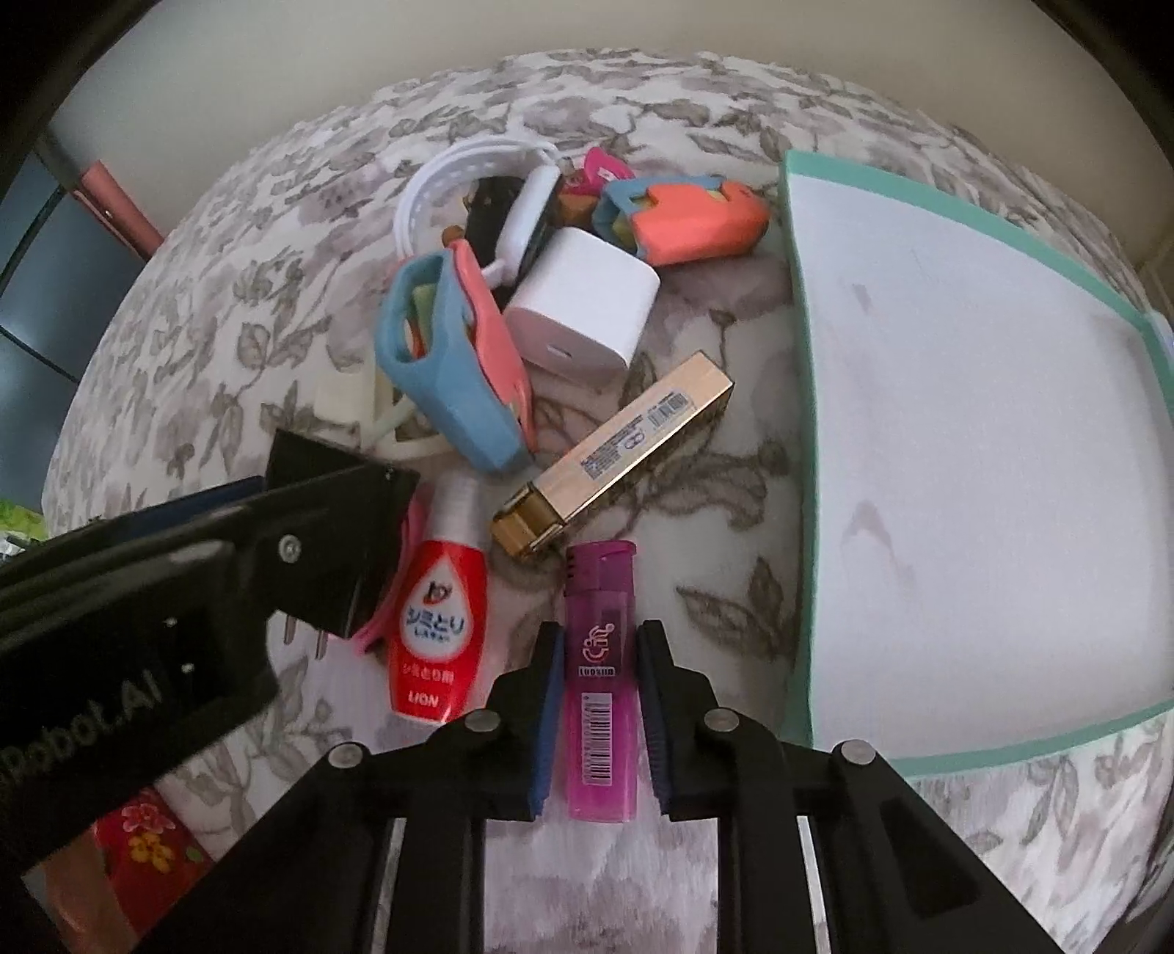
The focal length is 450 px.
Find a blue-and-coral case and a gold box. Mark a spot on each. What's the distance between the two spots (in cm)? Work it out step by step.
Blue-and-coral case: pixel (446, 367), depth ≈ 8.8 cm
Gold box: pixel (618, 461), depth ≈ 12.2 cm
Offset across the image ≈ 4.1 cm
Depth offset = 12.2 - 8.8 = 3.4 cm
Distance = √(offset across the image² + depth offset²) = √(4.1² + 3.4²) = 5.3 cm
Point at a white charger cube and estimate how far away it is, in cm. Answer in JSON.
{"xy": [579, 309], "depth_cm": 12.5}
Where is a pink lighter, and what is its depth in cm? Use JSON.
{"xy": [598, 675], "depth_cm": 10.7}
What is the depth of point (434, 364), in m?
0.086
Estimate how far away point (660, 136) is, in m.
0.190
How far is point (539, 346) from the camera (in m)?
0.135
